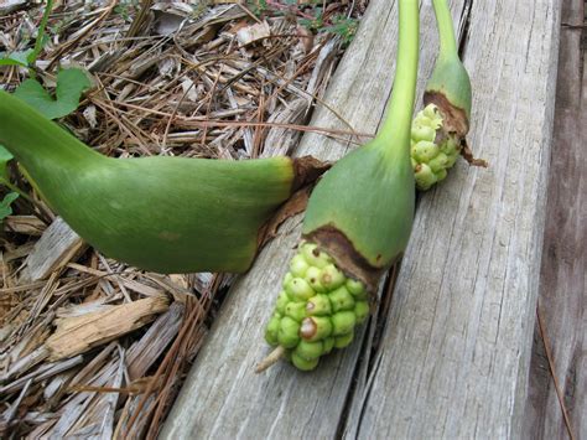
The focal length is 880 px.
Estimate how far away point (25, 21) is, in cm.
60.5
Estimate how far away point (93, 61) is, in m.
0.574
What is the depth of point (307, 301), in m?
0.358
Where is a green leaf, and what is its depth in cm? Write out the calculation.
Location: (62, 93)
Endpoints: (24, 101), (91, 84)
Apparent size = √((91 − 24)² + (101 − 84)²) = 69 px
Physical size ≈ 4.0 cm
Distance from the camera = focal length × physical size ÷ apparent size = 880 × 4.0 ÷ 69 = 51.0 cm
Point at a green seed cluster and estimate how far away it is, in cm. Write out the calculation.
Location: (316, 309)
Endpoints: (299, 368), (330, 257)
Apparent size = √((330 − 299)² + (368 − 257)²) = 115 px
Physical size ≈ 4.7 cm
Distance from the camera = focal length × physical size ÷ apparent size = 880 × 4.7 ÷ 115 = 36.0 cm
